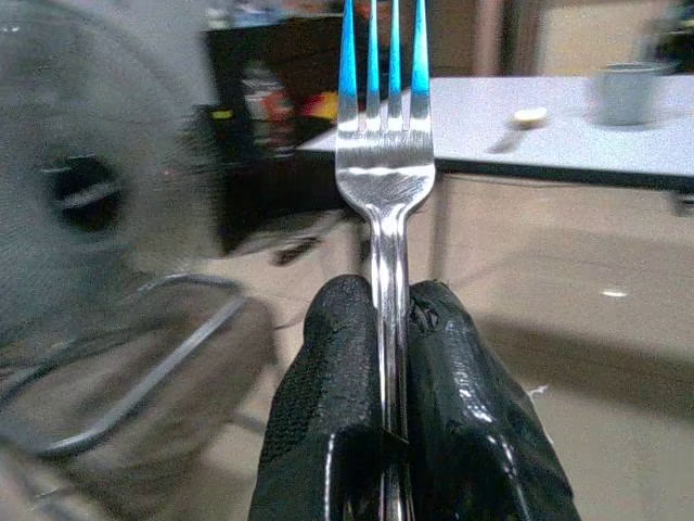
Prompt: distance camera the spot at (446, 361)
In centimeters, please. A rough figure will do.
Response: About 7 cm.

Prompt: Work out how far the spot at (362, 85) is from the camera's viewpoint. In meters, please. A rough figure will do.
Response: About 0.13 m.

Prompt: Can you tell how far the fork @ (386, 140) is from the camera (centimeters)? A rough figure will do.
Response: About 12 cm.

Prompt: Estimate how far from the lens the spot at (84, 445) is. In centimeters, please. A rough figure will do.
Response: About 58 cm.

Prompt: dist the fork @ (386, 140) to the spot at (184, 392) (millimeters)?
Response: About 650 mm.

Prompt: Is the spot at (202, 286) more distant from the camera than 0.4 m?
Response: Yes.

